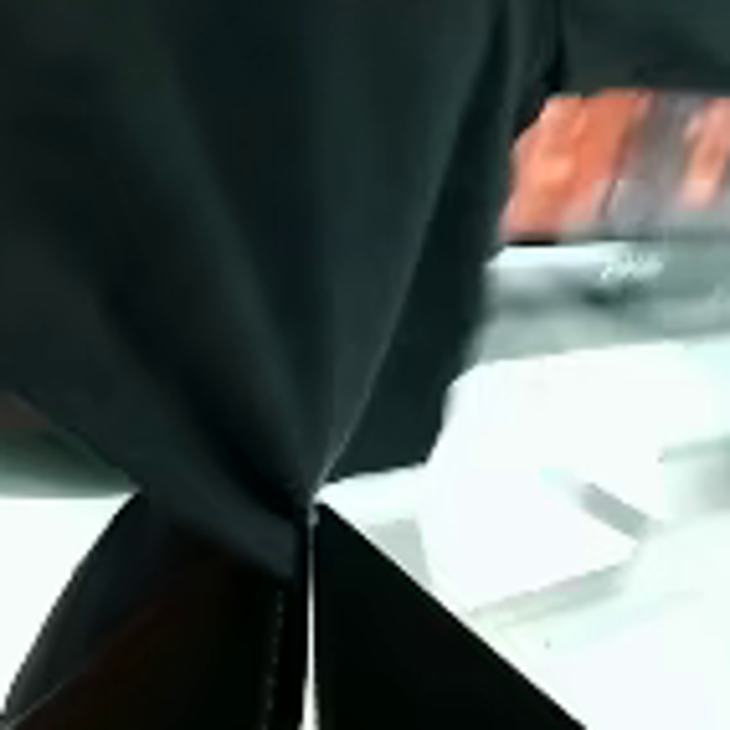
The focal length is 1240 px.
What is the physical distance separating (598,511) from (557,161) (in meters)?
0.12

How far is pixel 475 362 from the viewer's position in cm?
33.7

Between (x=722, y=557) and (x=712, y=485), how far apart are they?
0.123 feet

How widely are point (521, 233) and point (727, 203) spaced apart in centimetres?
8.9

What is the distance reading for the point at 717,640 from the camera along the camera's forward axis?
48.0 cm

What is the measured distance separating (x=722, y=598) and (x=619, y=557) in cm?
7.5

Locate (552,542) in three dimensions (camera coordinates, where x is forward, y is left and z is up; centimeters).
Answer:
(38.9, -5.8, -5.5)

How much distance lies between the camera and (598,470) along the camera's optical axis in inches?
15.31

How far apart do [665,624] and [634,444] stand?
0.09 m

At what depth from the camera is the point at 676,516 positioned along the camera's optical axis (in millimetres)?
429

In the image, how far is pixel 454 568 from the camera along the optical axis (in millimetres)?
366

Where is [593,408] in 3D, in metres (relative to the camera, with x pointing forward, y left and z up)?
(0.376, -0.069, -0.013)

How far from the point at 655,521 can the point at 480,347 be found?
119mm

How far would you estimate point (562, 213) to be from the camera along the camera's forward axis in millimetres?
350

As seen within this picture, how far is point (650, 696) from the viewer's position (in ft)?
1.55

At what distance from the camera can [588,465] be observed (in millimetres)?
385

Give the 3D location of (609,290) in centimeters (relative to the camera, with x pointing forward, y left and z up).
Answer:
(37.6, -7.3, 2.2)

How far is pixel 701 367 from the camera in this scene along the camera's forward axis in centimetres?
40.4
